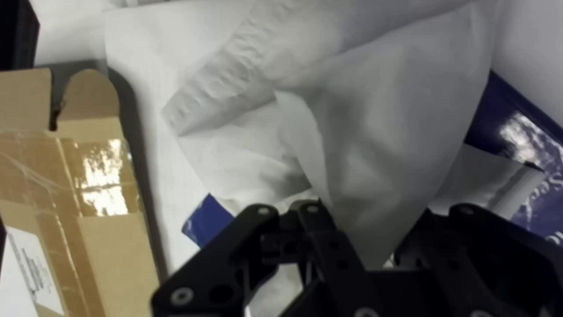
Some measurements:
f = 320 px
true distance the point at <445, 173> to the flat white sheet located at <140, 65>: 16.9 centimeters.
the flat white sheet located at <140, 65> distance from viewpoint: 18.7 centimeters.
3D dist the point at <254, 124> to the point at <381, 122>: 6.1 centimeters.
